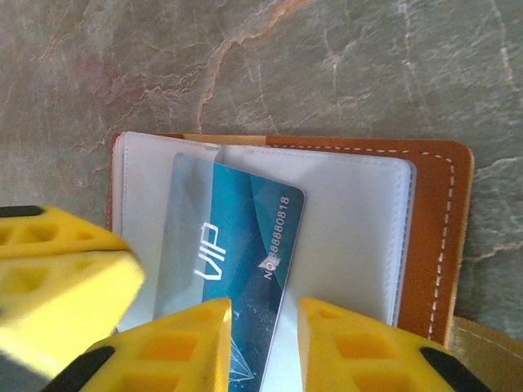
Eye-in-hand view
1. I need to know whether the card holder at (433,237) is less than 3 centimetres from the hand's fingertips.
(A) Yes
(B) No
B
